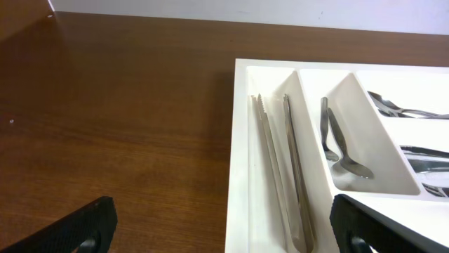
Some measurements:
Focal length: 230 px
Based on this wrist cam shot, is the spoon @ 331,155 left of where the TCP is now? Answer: No.
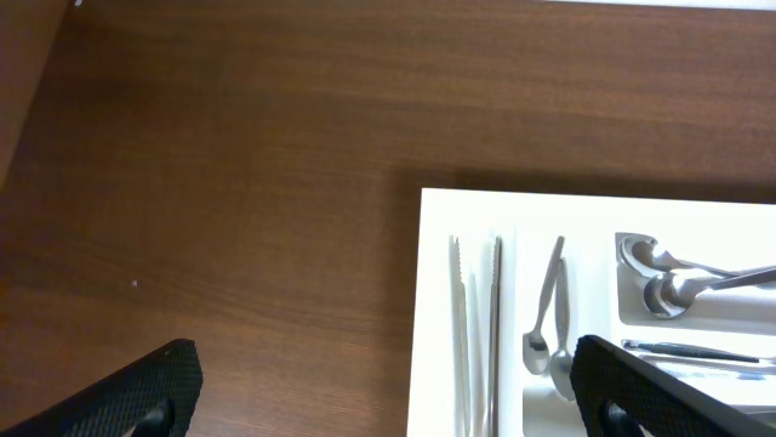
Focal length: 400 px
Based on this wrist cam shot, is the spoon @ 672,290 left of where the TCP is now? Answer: No.
